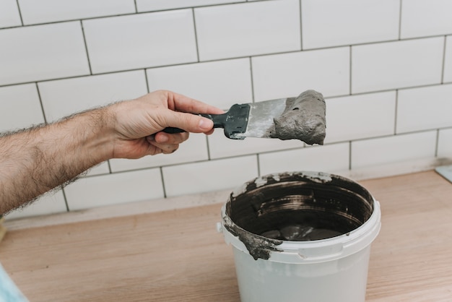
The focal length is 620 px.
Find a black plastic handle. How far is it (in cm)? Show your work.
Position in the image: (225, 121)
Endpoints: (163, 131), (248, 117)
Apparent size = sqrt((248 - 163)^2 + (131 - 117)^2) = 86 px
Real size ≈ 10.6 cm
Distance = focal length * real size / apparent size = 620 * 10.6 / 86 = 76.4 cm
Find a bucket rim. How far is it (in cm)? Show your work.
Position in the image: (308, 246)
Endpoints: (223, 233), (379, 230)
Apparent size = sqrt((379 - 223)^2 + (233 - 230)^2) = 156 px
Real size ≈ 17.1 cm
Distance = focal length * real size / apparent size = 620 * 17.1 / 156 = 68.0 cm
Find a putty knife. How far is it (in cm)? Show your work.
Position in the image: (274, 119)
Endpoints: (163, 131), (323, 116)
Apparent size = sqrt((323 - 163)^2 + (131 - 116)^2) = 161 px
Real size ≈ 19.3 cm
Distance = focal length * real size / apparent size = 620 * 19.3 / 161 = 74.3 cm
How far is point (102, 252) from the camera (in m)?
0.91
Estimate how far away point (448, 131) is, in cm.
105.1
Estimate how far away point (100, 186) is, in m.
1.00
